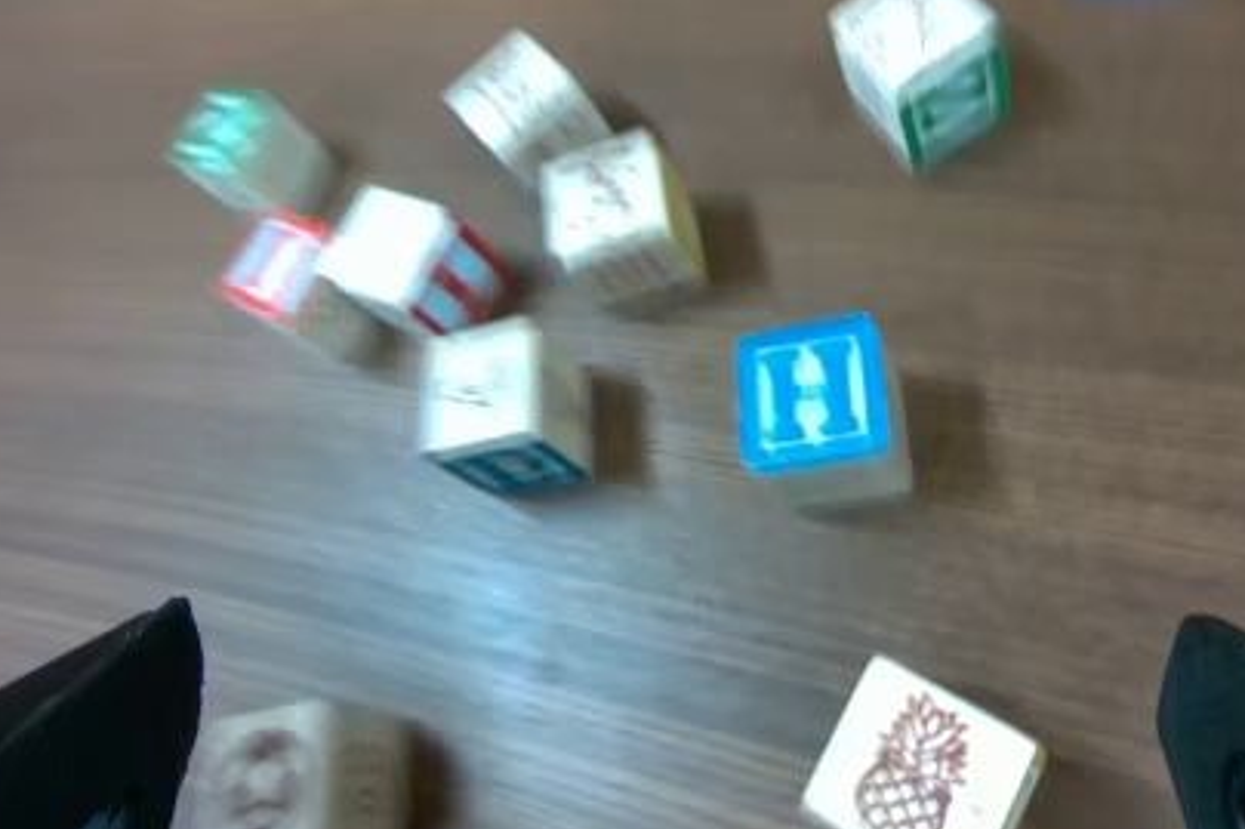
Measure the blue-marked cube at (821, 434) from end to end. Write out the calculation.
Physical size ≈ 4.1 cm
Edge pixels: (806, 324), (832, 507)
Size in pixels = √((832 - 806)² + (507 - 324)²) = 185 px
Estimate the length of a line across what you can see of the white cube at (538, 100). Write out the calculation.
Physical size ≈ 2.9 cm
Edge pixels: (490, 145), (567, 75)
Size in pixels = √((567 - 490)² + (145 - 75)²) = 104 px
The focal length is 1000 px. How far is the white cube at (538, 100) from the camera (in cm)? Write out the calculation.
Distance = focal length · physical size / size in pixels = 1000 · 2.9 / 104 = 27.9 cm
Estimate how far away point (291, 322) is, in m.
0.28
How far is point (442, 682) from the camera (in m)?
0.24
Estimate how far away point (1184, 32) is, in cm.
24.6
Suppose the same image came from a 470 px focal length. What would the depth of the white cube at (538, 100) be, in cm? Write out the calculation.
Distance = focal length · physical size / size in pixels = 470 · 2.9 / 104 = 13.1 cm
